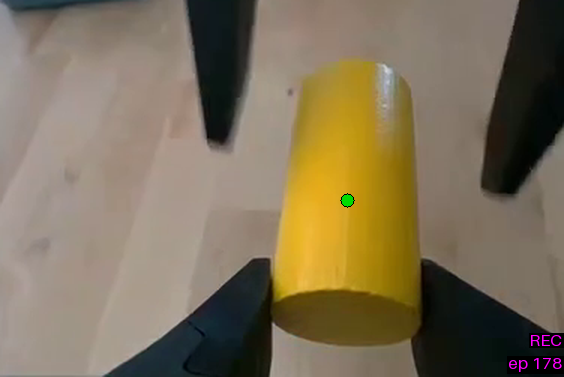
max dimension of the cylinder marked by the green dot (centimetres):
6.2
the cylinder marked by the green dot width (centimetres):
2.6
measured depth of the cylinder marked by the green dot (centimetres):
8.9
